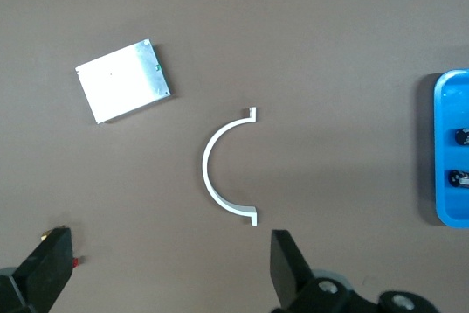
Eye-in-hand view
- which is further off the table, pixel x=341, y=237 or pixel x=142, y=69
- The one that's higher is pixel x=142, y=69.
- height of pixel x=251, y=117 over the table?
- Pixel x=251, y=117 is 24mm above the table.
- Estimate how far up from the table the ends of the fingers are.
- To bring its tips level with the table, the hand must descend 427mm.
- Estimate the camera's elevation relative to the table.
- The lens's height over the table is 590mm.
